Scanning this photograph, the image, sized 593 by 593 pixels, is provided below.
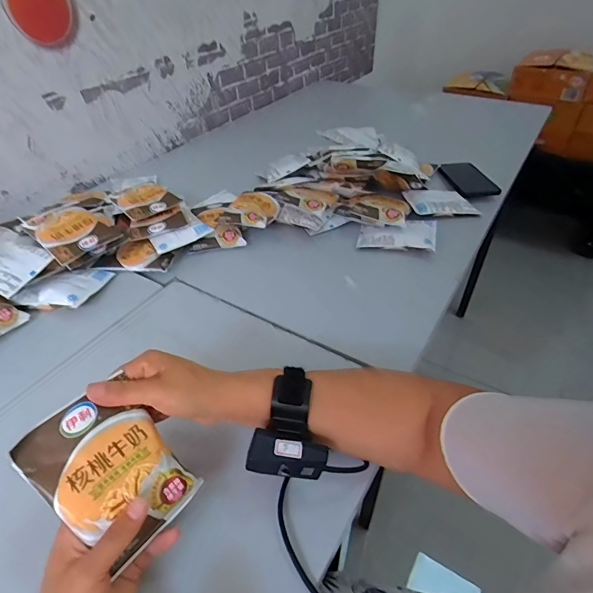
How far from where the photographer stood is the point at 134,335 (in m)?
0.56

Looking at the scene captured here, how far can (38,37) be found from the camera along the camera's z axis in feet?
2.40

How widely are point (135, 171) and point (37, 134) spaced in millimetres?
242

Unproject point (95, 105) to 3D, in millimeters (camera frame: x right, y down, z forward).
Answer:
(-429, -409, 864)

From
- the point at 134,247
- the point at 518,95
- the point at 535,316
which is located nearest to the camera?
the point at 134,247

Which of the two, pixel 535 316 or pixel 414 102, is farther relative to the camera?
pixel 535 316

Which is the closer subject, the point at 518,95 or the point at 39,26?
the point at 39,26

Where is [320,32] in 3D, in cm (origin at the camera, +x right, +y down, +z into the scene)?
(8.8, -97.5, 149.2)

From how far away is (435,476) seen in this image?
14.94 inches

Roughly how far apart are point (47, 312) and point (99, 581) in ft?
1.38

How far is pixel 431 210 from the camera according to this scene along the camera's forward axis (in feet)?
2.45

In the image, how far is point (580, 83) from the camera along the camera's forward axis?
135.6 centimetres

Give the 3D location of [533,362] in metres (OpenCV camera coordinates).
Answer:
(1.139, 0.316, 1.940)

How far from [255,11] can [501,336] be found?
1.72 metres

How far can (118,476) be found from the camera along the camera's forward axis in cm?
32.7

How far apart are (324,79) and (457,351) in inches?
56.03

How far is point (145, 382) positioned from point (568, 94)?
5.591 feet

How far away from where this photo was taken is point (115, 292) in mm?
620

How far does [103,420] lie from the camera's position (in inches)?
13.54

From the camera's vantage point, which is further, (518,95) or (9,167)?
(518,95)

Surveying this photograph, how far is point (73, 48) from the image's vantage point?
2.591 ft

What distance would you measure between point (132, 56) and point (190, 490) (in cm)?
92.5

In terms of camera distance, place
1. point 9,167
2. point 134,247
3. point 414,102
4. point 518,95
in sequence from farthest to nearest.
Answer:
1. point 518,95
2. point 414,102
3. point 9,167
4. point 134,247
